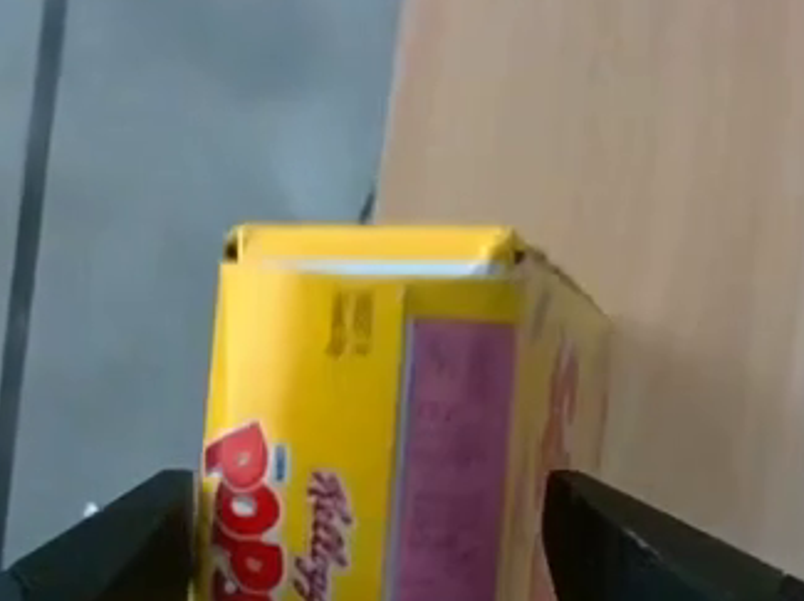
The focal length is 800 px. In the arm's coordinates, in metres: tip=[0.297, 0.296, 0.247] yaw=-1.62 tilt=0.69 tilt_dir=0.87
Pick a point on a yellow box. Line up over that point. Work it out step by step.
Yellow box: pixel (409, 367)
Going straight down, the gripper lands at: (381, 509)
Error right in the picture ≈ 0.014 m
Error up in the picture ≈ 0.018 m
Picture right, in the arm's axes = (cos(yaw), sin(yaw)) = (cos(-1.62), sin(-1.62)) = (-0.049, -0.999)
Picture up, in the arm's axes = (-sin(yaw), cos(yaw)) = (0.999, -0.049)
Move = error right × picture right + error up × picture up = 0.014 × (-0.049, -0.999) + 0.018 × (0.999, -0.049) = (0.017, -0.015) m
Target = tip + move = (0.297, 0.296) + (0.017, -0.015) = (0.314, 0.281) m
Distance to move = √(0.017² + (-0.015)²) = 0.023 m
Already lined up (within 0.02 m)? 0.023 ≥ 0.02, so no
